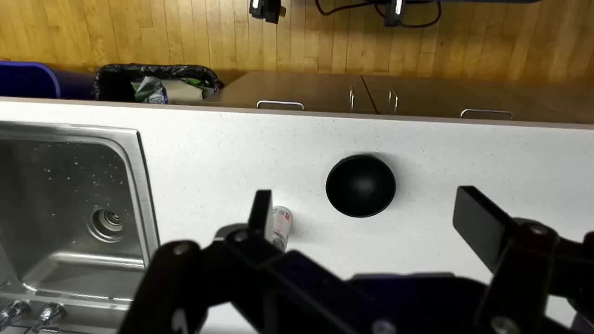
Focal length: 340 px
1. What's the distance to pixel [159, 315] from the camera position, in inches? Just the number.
3.2
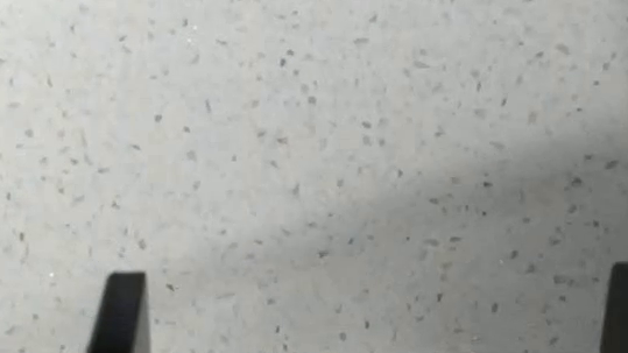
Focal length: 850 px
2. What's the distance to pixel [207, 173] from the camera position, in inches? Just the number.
10.2
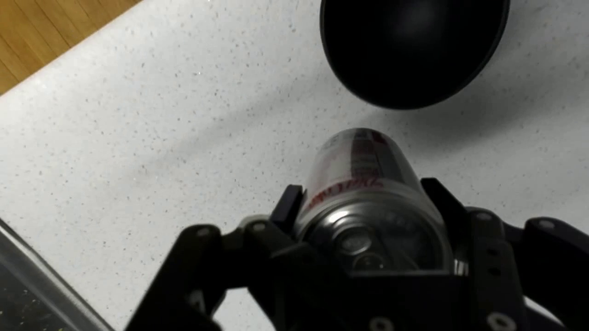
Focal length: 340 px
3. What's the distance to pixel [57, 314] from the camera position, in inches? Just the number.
15.0
